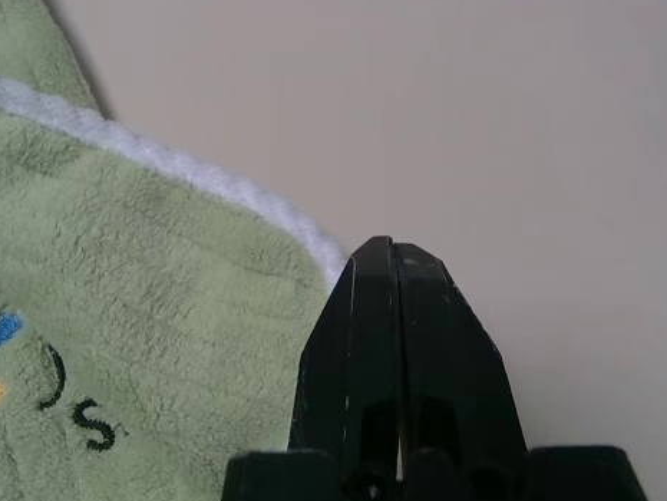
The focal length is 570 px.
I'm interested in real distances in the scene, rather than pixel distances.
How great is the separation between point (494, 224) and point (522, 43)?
83 mm

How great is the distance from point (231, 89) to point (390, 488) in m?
0.164

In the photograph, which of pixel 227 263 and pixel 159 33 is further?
pixel 159 33

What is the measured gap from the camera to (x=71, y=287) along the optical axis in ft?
0.459

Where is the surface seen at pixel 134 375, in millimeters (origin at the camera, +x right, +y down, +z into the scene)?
(-49, 30, 138)

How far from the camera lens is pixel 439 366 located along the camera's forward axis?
0.281 feet

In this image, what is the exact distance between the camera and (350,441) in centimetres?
7.5

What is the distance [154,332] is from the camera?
0.464 ft

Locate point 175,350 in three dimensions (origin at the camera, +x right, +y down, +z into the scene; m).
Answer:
(-0.039, 0.025, 0.141)

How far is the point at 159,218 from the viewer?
15.1 cm

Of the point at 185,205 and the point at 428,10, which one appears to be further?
the point at 428,10

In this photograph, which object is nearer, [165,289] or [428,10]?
[165,289]

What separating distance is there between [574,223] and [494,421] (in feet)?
0.450

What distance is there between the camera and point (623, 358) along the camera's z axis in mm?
179

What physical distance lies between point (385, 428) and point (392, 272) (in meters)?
0.034

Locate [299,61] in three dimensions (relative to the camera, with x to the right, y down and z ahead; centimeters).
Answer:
(-1.3, -7.1, 20.7)

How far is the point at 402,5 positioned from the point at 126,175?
0.447 ft

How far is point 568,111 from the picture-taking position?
0.212m

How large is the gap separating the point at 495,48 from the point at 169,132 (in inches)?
5.13

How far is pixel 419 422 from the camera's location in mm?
82

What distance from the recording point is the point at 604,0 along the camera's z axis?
235 mm
